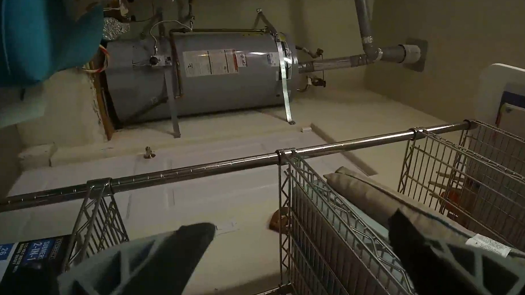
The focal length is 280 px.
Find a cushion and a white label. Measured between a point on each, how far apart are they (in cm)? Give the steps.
Cushion: at (36, 40), depth ≈ 28.1 cm
White label: at (204, 62), depth ≈ 193.7 cm
Difference across the image ≈ 63.4 cm
Depth difference = 193.7 - 28.1 = 165.6 cm
Total distance = √(difference across the image² + depth difference²) = √(63.4² + 165.6²) = 177.3 cm
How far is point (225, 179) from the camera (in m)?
1.440
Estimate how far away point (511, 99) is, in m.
0.757
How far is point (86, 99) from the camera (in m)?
1.564
